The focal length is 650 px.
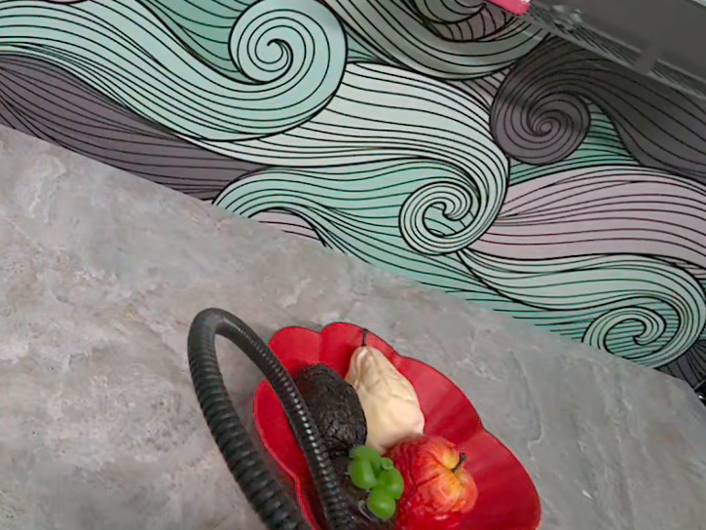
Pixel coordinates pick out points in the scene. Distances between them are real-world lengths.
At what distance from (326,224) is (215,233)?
0.181 meters

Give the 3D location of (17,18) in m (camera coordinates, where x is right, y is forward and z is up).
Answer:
(-0.362, 0.633, 0.252)

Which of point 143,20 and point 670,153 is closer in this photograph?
point 143,20

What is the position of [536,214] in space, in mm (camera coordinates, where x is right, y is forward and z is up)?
(210, 931, 64)

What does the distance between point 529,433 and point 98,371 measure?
0.477 metres

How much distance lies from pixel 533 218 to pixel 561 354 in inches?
6.58

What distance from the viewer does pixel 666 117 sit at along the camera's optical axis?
0.884 m

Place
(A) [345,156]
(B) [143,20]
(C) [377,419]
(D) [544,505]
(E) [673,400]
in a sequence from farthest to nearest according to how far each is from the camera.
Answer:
(E) [673,400] → (A) [345,156] → (D) [544,505] → (B) [143,20] → (C) [377,419]

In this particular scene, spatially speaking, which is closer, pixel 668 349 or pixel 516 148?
pixel 516 148

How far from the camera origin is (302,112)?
2.557 feet

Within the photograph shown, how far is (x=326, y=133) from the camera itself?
0.803 metres

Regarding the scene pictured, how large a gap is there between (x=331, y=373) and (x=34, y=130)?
1.440 feet

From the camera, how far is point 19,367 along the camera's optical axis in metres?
0.466

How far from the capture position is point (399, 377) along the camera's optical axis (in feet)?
2.036

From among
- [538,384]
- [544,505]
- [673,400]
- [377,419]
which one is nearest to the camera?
[377,419]

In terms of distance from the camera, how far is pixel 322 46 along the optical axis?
2.426 feet

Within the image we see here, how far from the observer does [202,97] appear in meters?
0.738

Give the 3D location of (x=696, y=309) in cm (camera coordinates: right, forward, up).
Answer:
(42.5, 106.9, -4.4)

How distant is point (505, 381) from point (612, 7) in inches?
15.77

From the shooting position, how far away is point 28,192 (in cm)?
60.9

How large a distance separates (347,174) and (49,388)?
1.546 feet

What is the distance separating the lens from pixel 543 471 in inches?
30.10

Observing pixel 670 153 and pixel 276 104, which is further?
pixel 670 153
